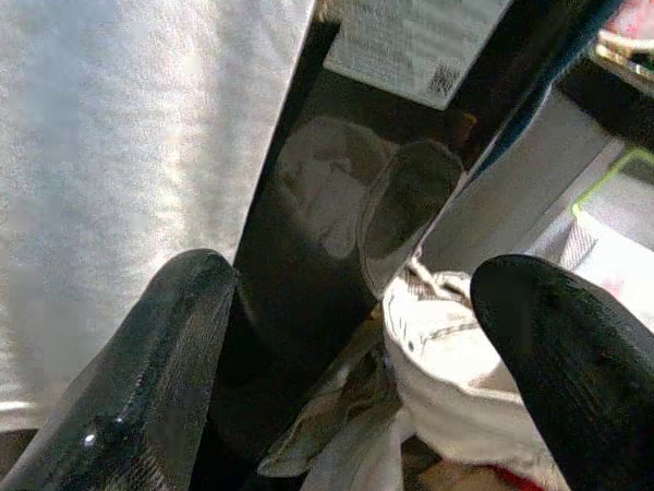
Okay, how far behind the point at (113,28) does the point at (60,228) sit in cm?
Answer:
Approx. 4.3 cm
At which pixel can you see a white garment, and how far away, in cm? If something is missing from the image, reply unknown.
Answer:
(116,128), 13.4 cm
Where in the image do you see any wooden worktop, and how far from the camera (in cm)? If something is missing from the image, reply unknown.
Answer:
unknown
